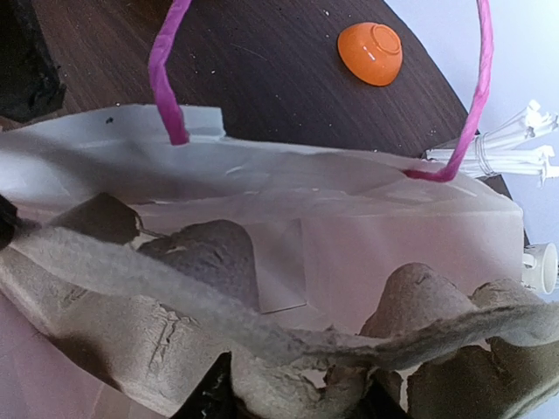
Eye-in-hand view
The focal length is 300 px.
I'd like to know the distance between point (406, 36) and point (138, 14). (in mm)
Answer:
483
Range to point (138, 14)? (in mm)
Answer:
317
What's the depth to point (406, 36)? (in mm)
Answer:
488
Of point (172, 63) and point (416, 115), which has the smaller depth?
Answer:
point (172, 63)
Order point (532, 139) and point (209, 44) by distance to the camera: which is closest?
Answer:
point (532, 139)
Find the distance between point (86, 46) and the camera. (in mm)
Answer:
289
